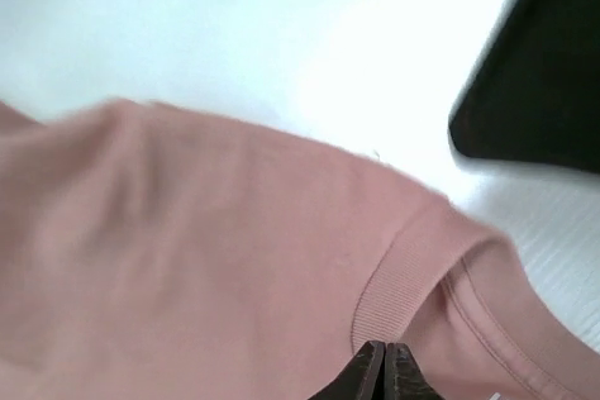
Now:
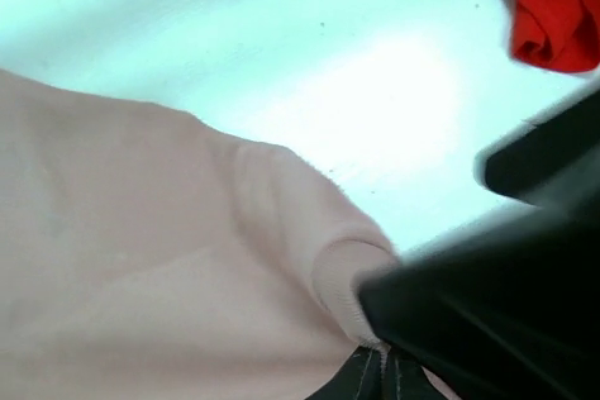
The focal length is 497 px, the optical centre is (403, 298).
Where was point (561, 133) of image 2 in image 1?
moved
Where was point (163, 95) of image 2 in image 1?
[73, 111]
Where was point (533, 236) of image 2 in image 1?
moved
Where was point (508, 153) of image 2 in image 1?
moved
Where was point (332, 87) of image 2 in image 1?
[277, 13]
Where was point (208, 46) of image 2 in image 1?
[101, 18]
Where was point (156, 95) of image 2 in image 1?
[65, 114]
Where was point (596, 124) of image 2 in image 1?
moved
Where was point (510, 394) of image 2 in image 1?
moved
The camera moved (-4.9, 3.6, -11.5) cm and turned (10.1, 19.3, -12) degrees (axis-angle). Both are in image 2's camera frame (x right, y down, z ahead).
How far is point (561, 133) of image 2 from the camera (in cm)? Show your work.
In image 1: it moved, so can't triangulate
Depth by eye ≈ 15.5 cm
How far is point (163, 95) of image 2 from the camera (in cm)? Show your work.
In image 1: (73, 111)
Lens distortion: small
Corrected for the turn = (73, 111) rotated by (-10.1, -19.3, 12) degrees = (-150, 62)
Shift in x = -150 - 163 = -313 px
Pixels from centre = -150 - 403 = -553 px
Depth = (focal length * move right - pixels from centre * move ahead) / shift = (497 * (-4.9) - (-553) * (-11.5)) / (-313) = (-2435.3 - 6359.5) / (-313) = -8794.8 / (-313) = 28.1 cm
